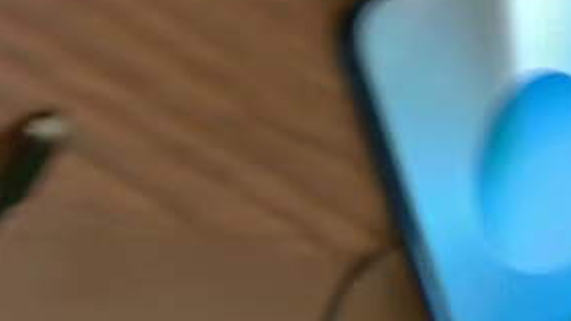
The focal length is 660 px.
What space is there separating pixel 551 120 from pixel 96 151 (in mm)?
162

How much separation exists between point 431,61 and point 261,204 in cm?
19.3

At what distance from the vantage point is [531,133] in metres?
0.135

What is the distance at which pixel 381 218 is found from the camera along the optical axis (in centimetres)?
37.7

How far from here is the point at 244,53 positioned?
0.884 feet

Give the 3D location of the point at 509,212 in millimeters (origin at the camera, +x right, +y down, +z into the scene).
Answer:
(48, 11, 135)

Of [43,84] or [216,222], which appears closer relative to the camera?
[43,84]

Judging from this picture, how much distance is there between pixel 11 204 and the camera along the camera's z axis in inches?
9.13

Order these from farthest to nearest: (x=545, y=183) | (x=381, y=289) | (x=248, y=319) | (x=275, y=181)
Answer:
(x=381, y=289)
(x=248, y=319)
(x=275, y=181)
(x=545, y=183)

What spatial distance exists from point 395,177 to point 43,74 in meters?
0.138

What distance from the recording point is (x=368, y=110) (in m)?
0.121

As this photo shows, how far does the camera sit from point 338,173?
0.336 meters

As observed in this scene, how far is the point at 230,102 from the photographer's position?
0.899 ft

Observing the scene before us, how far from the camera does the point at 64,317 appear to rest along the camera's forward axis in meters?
0.262

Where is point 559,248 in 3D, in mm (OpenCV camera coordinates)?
(63, 20, 143)

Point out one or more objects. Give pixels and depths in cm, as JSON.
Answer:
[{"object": "glowing phone", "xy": [531, 206], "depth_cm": 13.8}]

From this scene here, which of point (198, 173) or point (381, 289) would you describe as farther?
point (381, 289)

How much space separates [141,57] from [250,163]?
71 millimetres
